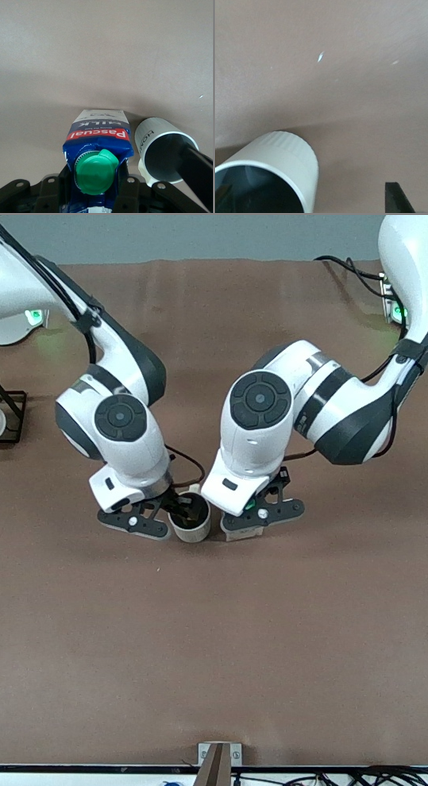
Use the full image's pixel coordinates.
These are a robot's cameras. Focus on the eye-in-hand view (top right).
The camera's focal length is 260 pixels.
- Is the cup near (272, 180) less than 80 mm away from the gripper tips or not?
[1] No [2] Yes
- 1
